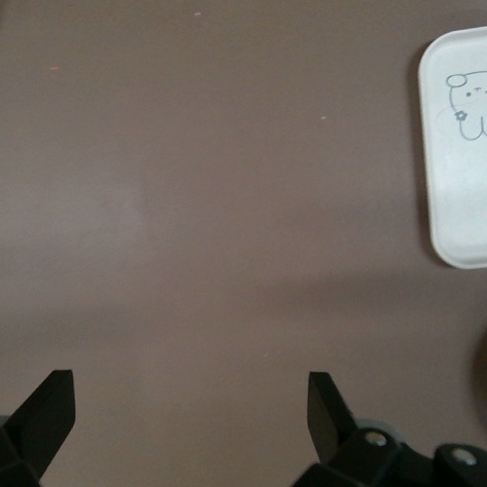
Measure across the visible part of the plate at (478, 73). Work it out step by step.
Physical span ≈ 22.5 cm
Edge pixels: (480, 28), (480, 266)
Span in the image = 266 − 28 = 238 px
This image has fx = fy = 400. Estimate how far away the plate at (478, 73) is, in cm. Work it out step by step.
Distance from the camera = focal length × physical span / span in the image = 400 × 22.5 / 238 = 37.8 cm
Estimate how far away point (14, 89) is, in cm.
40.8
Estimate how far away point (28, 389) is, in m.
0.431
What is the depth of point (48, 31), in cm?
40.2
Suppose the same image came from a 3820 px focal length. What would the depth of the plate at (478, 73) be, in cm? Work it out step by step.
Distance from the camera = focal length × physical span / span in the image = 3820 × 22.5 / 238 = 361.1 cm
